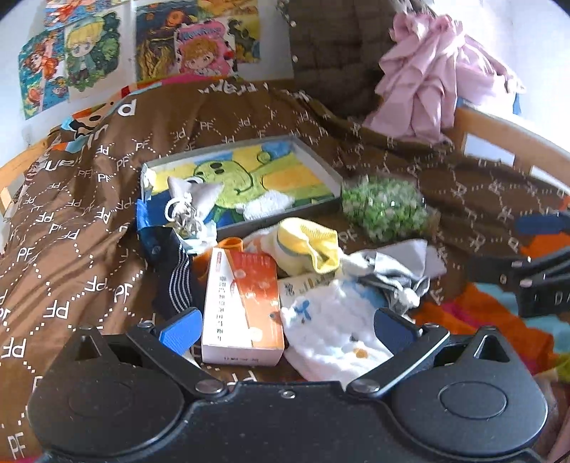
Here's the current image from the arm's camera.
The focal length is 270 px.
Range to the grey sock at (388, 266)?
26.7 cm.

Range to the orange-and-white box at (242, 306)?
25.7 cm.

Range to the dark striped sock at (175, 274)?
29.8 cm.

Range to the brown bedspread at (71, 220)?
33.4 cm.

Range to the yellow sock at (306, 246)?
28.0 cm.

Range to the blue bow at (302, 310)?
26.4 cm.

